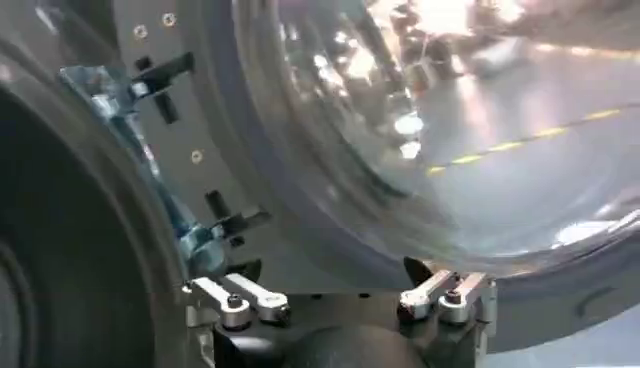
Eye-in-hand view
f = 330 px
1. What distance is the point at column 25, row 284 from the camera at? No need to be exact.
24in
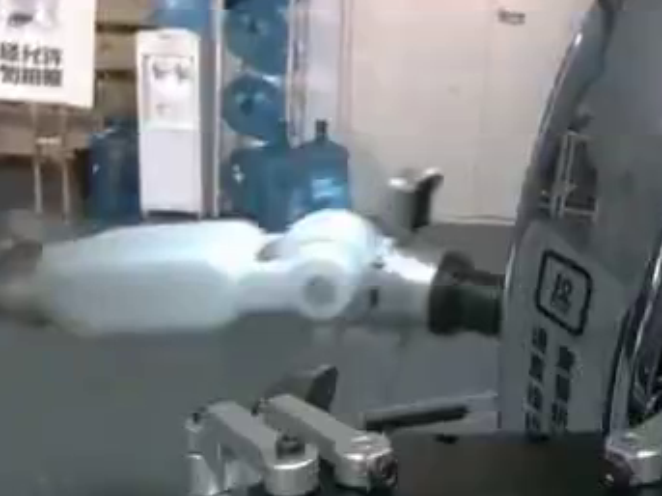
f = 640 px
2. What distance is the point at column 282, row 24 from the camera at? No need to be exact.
136in
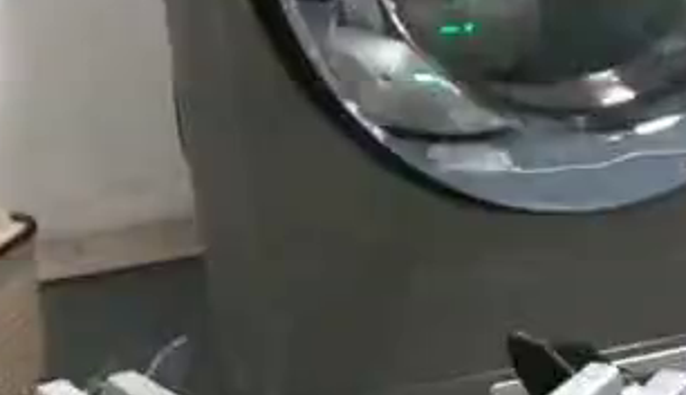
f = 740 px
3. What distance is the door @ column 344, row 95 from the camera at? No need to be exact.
21in
